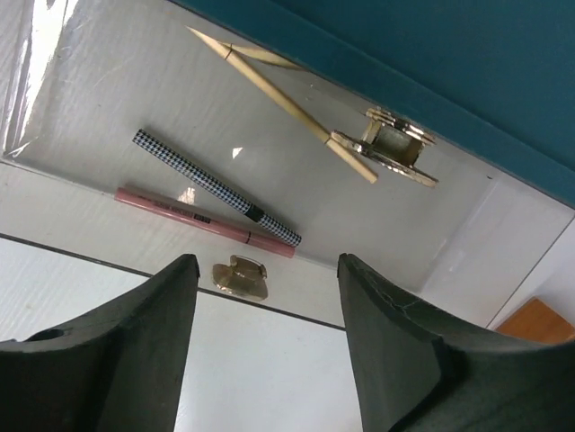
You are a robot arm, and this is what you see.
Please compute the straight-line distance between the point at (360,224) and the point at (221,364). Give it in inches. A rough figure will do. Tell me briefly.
Approximately 6 in.
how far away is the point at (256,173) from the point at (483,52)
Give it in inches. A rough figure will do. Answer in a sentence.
That's roughly 7 in.
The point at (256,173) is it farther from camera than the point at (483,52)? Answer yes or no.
Yes
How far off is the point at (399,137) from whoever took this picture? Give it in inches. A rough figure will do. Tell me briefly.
5 in from the camera.
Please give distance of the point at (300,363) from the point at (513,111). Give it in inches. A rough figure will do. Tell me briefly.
12 in or so.
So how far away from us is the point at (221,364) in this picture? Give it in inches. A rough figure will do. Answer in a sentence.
It's about 13 in away.
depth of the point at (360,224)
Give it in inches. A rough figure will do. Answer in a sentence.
The point at (360,224) sits about 12 in away.
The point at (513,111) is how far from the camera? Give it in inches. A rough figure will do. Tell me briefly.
Approximately 4 in.
